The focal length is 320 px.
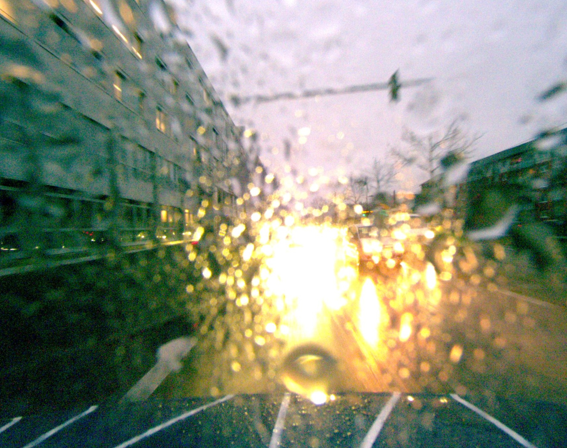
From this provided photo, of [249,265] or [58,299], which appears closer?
[58,299]

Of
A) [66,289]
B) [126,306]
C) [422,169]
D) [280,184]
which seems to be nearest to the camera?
[126,306]

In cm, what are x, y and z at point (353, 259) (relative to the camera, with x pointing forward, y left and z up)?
(1292, -285, -142)

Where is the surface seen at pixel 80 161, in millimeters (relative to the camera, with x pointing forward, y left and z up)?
(14743, 9082, 2798)

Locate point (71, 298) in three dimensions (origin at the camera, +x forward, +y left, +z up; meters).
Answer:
(8.09, 5.25, -1.85)

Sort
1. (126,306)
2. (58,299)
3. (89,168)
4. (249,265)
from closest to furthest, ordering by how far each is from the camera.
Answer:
1. (126,306)
2. (58,299)
3. (249,265)
4. (89,168)

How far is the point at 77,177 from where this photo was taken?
14.6 meters

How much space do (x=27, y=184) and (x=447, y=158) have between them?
20911 mm

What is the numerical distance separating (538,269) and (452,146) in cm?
1114

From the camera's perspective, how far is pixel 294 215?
73.9 metres

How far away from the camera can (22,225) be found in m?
11.8

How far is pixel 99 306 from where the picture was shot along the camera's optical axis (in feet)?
23.4

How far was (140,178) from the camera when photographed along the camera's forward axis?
951 inches

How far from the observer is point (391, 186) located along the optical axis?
108 ft

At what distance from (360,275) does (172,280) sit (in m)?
6.96

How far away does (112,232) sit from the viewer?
17.2 m

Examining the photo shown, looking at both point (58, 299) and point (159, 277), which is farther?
point (159, 277)

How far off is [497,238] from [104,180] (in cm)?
3000

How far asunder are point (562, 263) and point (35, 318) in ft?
51.5

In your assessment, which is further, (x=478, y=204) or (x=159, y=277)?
(x=478, y=204)

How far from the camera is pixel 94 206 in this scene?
1608 centimetres

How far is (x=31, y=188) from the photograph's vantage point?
39.0 ft

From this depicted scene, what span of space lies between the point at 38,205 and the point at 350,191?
40.0 meters
